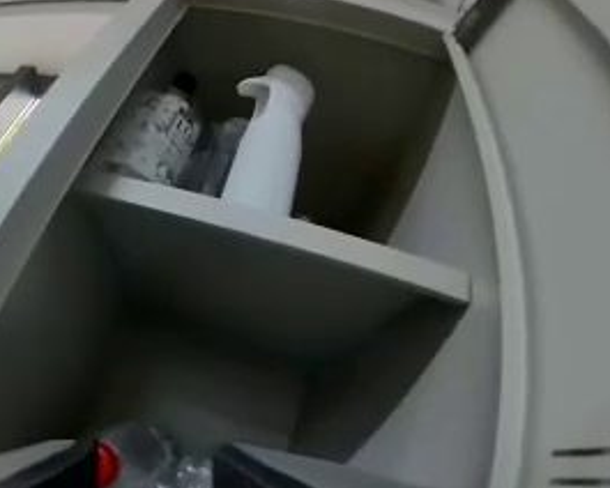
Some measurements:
> Give me the direct distance from the point at x=417, y=95 to the point at x=162, y=378. Measure in cm.
47.4
> What's the depth to the point at x=95, y=371 (cm)?
37.8
> How far back from the lens is the point at x=120, y=70 (cm)?
20.2
> If you stretched a string from the point at x=380, y=74 straight to the point at x=270, y=422, how long would it be (cm)?
45.2
> At what distance from the camera does the point at x=420, y=127 appear (cm)?
39.1
